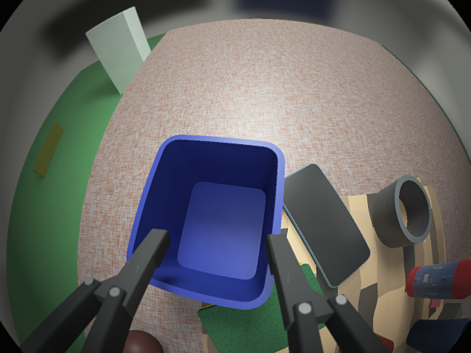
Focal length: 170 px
how far left-right is the sponge at (251, 323) relative to the hand

The left/right gap between the gripper fingers and the sponge at (251, 323) measures 2.5 cm right.

To get my fingers lined up with the ball, which way and how far do I move sideways?

In the left-right direction, the ball is displaced from the claw by 8.6 cm left.

If I wanted my jaws lined up with the roll of tape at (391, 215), how far would I slide sideways?

The off-center distance of the roll of tape from the gripper centerline is 19.3 cm right.

Give the two-axis move, ignoring depth, that centers the gripper on point (199, 279).

Aligning the claw with point (199, 279) in the gripper frame takes 1.9 cm left and 5.7 cm down.

Lateral offset, tool tip to the phone?

Measured left/right from the fingertips, the phone sits 11.2 cm right.

Please estimate the fingertips' distance from the bin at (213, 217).

The gap from the gripper tips to the bin is around 10.1 cm.

